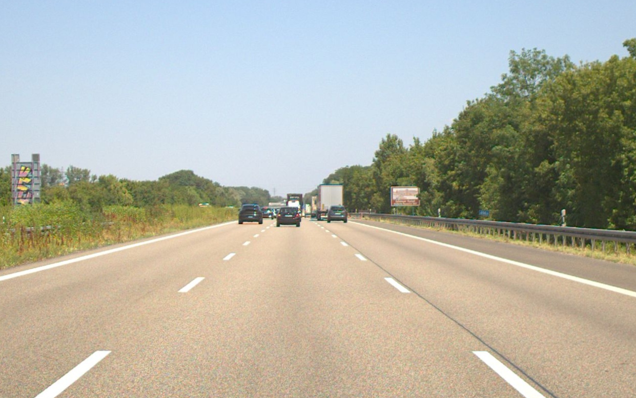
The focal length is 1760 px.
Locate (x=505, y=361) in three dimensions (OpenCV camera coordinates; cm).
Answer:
(184, 158, 1726)

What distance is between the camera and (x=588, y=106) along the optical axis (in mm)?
70850

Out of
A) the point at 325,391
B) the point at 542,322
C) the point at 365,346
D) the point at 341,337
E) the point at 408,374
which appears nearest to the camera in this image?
the point at 325,391

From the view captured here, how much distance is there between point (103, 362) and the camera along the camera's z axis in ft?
54.9

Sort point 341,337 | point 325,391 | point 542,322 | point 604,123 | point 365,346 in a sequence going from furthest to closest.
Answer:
point 604,123
point 542,322
point 341,337
point 365,346
point 325,391

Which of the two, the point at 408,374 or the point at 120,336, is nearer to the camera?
the point at 408,374

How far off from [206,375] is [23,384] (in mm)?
1738

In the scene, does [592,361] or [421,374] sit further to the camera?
[592,361]

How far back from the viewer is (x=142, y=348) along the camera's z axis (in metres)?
18.3

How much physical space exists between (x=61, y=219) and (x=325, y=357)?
1640 inches

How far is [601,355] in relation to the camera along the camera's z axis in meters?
18.1

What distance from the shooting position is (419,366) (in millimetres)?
16611

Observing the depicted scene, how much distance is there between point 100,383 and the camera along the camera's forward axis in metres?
14.9

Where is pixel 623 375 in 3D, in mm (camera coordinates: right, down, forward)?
(2783, 1590, 15960)

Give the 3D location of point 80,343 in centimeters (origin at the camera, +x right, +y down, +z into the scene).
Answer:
(-259, 157, 1914)

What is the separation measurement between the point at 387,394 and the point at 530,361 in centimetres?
343

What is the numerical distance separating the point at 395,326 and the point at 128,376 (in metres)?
6.94

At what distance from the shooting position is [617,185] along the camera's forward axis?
69547 mm

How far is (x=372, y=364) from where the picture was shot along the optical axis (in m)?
17.1

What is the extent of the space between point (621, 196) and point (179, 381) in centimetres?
5537

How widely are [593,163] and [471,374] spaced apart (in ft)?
187

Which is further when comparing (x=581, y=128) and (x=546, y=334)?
(x=581, y=128)

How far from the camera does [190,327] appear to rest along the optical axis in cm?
2126
